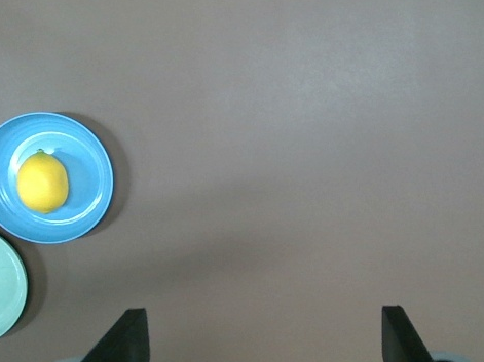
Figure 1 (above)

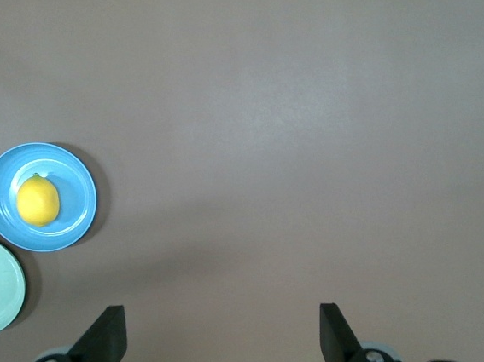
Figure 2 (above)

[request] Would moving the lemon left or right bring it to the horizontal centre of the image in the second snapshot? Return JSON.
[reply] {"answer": "right"}
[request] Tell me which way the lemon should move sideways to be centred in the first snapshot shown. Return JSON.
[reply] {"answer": "right"}
